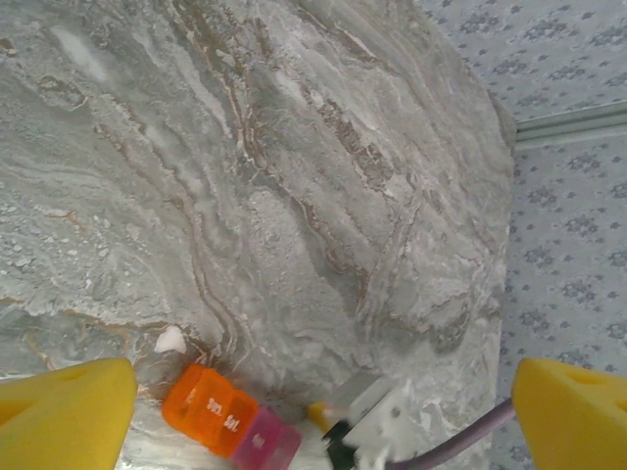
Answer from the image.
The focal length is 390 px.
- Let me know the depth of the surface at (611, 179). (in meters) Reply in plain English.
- The surface at (611, 179) has a depth from the camera of 0.648 meters.
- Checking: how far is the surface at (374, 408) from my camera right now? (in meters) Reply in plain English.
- The z-distance from the camera to the surface at (374, 408) is 0.226 meters.
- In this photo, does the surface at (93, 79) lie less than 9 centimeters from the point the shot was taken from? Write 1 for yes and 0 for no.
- 0
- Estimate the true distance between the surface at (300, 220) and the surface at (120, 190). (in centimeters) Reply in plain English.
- Measured point to point, the surface at (300, 220) and the surface at (120, 190) are 14.6 centimeters apart.
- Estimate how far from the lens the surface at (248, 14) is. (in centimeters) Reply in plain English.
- The surface at (248, 14) lies at roughly 29.5 centimeters from the camera.
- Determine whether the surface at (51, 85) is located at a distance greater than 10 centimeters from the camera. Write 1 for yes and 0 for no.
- 1
